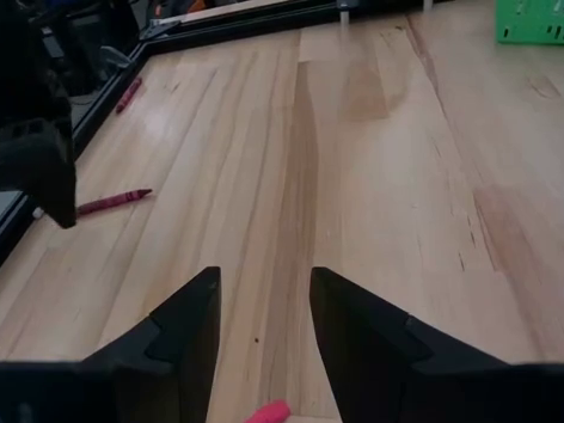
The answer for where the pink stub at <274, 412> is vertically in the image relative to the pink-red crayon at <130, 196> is down.
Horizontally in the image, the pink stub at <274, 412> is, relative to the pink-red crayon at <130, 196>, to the right.
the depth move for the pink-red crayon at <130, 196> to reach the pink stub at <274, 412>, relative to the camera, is closer
